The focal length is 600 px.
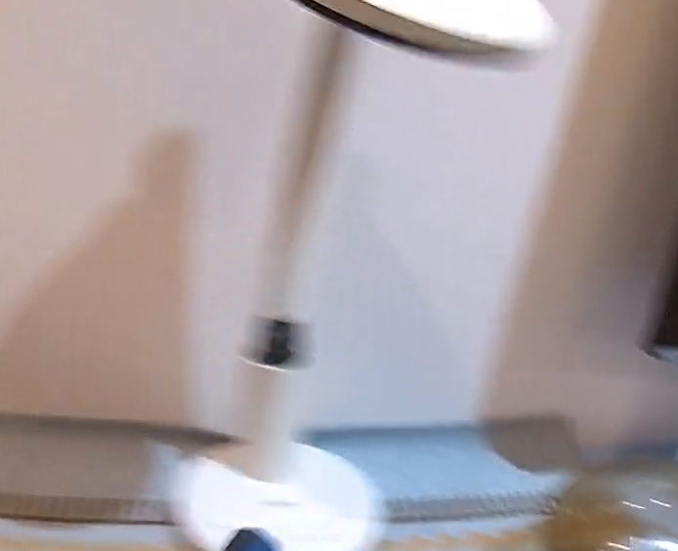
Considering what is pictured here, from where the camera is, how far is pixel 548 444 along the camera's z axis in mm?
560

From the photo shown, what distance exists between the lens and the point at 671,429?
618 mm

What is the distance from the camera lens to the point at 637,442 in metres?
0.615

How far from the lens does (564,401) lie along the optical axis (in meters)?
0.577

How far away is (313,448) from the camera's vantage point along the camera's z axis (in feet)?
1.655

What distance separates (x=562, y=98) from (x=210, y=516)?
1.432 feet

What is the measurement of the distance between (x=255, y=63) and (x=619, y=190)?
341mm

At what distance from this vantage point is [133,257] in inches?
18.44

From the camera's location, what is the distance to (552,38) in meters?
0.457

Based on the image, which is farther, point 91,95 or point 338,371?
point 338,371

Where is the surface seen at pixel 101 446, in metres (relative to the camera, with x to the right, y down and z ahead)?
(-0.216, 0.137, 0.485)

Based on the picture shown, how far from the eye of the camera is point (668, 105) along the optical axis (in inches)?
19.25

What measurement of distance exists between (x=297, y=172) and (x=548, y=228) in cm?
24.5

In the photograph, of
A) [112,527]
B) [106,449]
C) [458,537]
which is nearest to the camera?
[112,527]

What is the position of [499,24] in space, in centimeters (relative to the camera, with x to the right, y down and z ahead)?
(6.5, -11.4, 24.7)

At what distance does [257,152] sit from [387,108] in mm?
105

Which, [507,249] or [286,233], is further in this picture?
[507,249]

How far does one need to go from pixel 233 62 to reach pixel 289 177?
114 millimetres

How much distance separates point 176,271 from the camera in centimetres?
47.8

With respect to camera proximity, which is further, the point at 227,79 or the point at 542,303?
the point at 542,303

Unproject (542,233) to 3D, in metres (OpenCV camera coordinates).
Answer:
(0.179, -0.040, 0.515)

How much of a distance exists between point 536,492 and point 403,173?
310 millimetres

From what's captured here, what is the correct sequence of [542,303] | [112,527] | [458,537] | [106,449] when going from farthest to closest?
1. [542,303]
2. [106,449]
3. [458,537]
4. [112,527]
